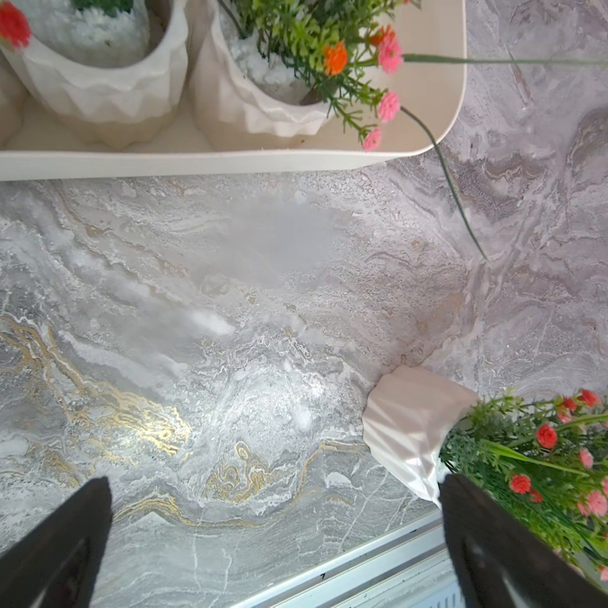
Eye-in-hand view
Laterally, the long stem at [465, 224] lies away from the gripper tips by 18.3cm right.
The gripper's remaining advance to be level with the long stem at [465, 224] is 26.4cm.
